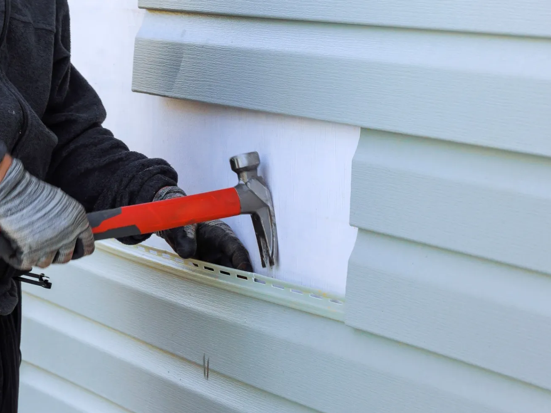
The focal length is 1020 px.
Input: Answer this for the image: the black glove at (205, 239) closer to the camera than the gray knitted glove at (36, 220)?
Output: no
Input: Answer this for the image: the spot at (535, 345) closer to the camera than the spot at (242, 363)?
Output: yes
Input: At what distance from the camera does the hammer appear? Roughly is fine.
Output: Estimated at 1.2 m.
